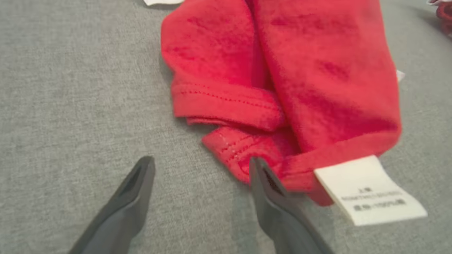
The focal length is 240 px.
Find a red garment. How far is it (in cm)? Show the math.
Pixel: (275, 51)
Edges: (172, 94), (397, 94)
Size in the image = 397 - 172 = 225 px
Actual size ≈ 10.5 cm
Distance from the camera = focal length * actual size / size in the image = 240 * 10.5 / 225 = 11.2 cm
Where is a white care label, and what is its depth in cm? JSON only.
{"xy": [361, 188], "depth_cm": 8.8}
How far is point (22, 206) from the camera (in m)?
0.093
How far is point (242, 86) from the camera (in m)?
0.125
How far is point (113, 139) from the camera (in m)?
0.116
